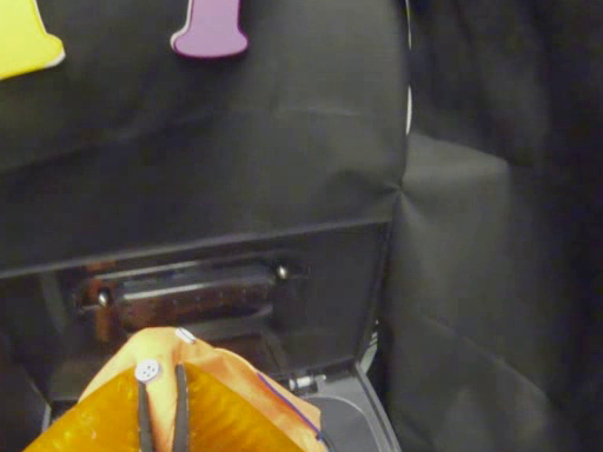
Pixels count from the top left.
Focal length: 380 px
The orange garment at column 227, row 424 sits 9.3 cm from the camera.
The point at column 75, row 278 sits 25.8 cm from the camera.
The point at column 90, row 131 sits 53.1 cm from the camera.
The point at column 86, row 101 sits 50.1 cm from the camera.
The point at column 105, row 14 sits 43.7 cm from the camera.
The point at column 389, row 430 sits 34.2 cm from the camera.
